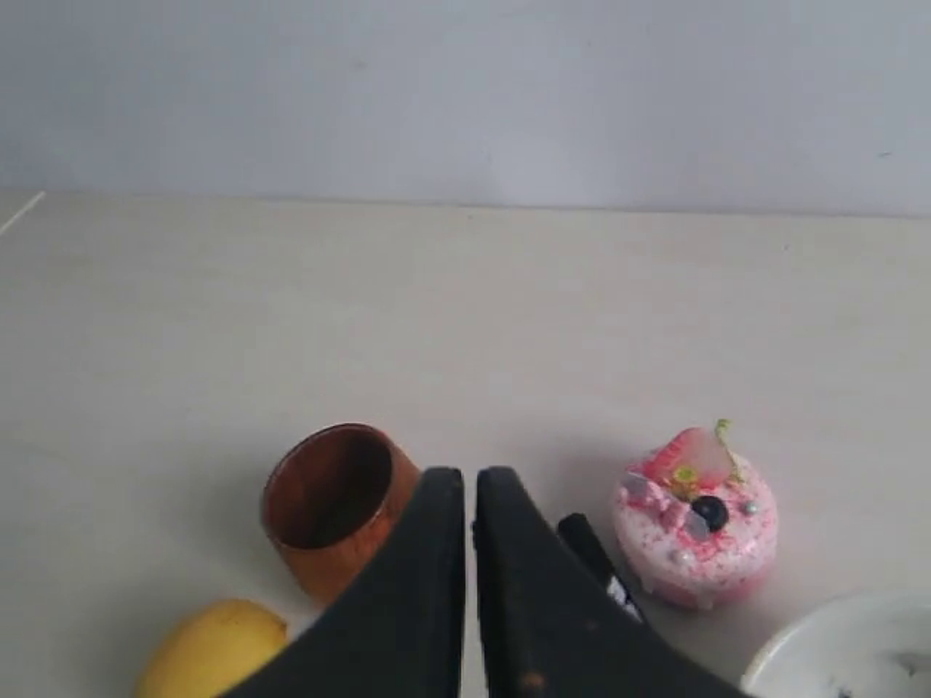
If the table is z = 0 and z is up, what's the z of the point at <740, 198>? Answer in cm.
1.6
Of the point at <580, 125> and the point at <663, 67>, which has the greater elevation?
point at <663, 67>
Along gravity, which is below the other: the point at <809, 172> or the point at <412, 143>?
point at <809, 172>
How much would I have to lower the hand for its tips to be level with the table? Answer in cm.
22.9
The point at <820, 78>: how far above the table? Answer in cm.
10.6
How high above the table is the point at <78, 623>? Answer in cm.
0.0
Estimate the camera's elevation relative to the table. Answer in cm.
33.2
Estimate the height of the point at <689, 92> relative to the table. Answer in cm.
9.9
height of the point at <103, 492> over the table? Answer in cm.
0.0
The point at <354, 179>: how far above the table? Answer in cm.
2.9
